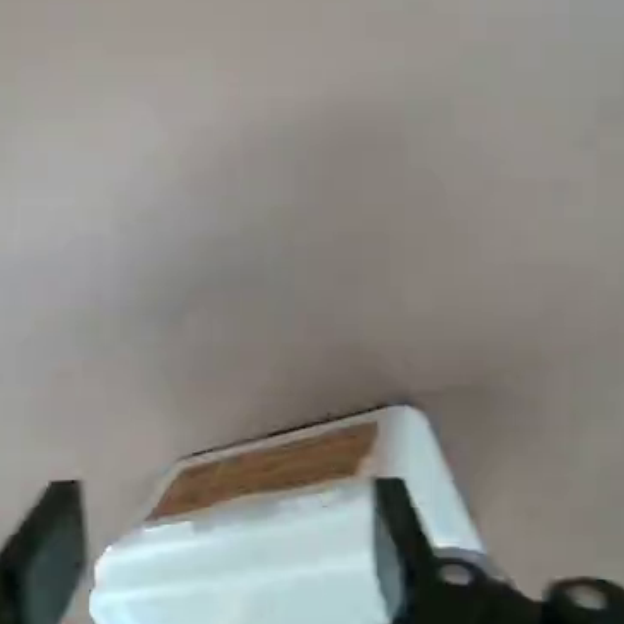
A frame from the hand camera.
How far left or right should I steer the arm to line up with the box at 268,561, in mm? Roughly is fine. Say it as you would aloud. Answer: right seven millimetres
How far to go forward till I'm level with the box at 268,561, in mm? Roughly is fine. Say it as you would aloud. Answer: one hundred eighty-six millimetres
how far is the box at 268,561 off the gripper line vertically in the hand cam
Answer in mm. Roughly is fine. Say it as you would aloud. Answer: down one hundred twenty-eight millimetres
